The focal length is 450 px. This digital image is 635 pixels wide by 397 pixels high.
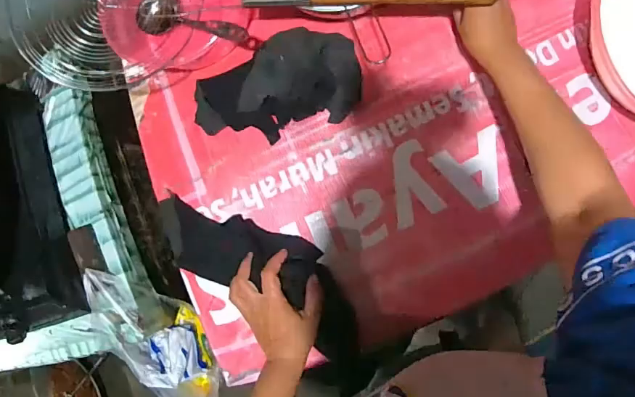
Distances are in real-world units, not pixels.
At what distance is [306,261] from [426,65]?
0.953 ft

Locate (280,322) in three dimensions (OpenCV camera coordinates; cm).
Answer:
(-4.2, 14.3, 49.8)

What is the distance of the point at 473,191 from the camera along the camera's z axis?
1.718ft

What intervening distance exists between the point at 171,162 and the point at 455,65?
399 millimetres

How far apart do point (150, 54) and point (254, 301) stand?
378 millimetres

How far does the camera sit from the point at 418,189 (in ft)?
1.778

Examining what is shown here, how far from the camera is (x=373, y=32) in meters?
0.548

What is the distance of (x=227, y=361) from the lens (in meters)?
0.563

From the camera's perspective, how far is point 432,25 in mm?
542

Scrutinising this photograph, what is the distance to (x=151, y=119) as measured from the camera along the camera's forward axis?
597mm

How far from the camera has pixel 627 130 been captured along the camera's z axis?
0.491 meters

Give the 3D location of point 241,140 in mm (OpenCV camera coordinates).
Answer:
(-99, -75, 579)

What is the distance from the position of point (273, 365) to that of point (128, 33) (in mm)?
510

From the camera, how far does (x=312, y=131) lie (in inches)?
22.24

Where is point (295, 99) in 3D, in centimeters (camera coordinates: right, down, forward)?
(-2.8, -12.3, 54.8)

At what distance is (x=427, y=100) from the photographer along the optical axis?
1.774 feet

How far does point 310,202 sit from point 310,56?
0.598 feet
